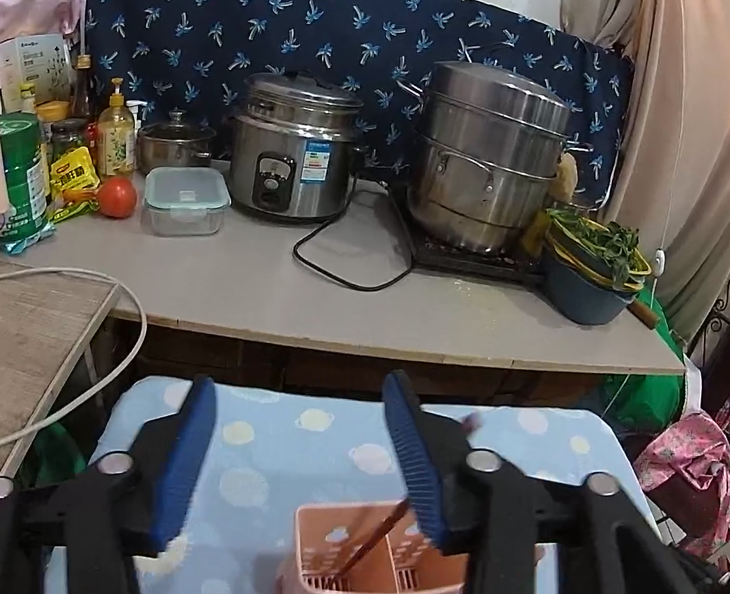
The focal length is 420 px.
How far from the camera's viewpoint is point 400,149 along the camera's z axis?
1045 mm

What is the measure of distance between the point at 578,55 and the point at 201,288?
3.511ft

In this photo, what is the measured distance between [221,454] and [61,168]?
2.126 ft

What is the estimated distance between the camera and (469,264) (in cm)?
75.6

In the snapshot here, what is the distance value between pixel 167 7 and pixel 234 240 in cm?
62.5

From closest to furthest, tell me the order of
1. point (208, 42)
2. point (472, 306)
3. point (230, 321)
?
point (230, 321) → point (472, 306) → point (208, 42)

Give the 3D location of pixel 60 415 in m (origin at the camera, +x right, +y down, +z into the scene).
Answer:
(-0.271, 0.115, 0.298)

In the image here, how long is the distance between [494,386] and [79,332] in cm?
74.1

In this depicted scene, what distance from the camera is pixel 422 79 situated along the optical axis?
2.995 ft

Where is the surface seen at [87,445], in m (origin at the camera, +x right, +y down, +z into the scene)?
(-0.428, 0.246, 0.531)

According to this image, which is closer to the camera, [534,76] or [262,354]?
[262,354]

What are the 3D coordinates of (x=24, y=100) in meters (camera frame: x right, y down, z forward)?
(-0.595, -0.350, 0.502)

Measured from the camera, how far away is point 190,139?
80.7cm

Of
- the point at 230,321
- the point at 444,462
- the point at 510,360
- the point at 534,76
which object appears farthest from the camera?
the point at 534,76

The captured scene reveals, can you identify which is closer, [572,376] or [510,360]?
[510,360]

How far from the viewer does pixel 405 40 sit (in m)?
0.849

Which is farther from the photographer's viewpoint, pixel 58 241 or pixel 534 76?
pixel 534 76

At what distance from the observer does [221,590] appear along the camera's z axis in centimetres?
28.1

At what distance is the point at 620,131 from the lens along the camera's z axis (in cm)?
93.6

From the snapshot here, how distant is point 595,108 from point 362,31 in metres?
0.630

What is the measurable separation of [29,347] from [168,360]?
309 mm

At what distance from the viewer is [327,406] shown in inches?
19.50

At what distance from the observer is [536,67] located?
91.1cm
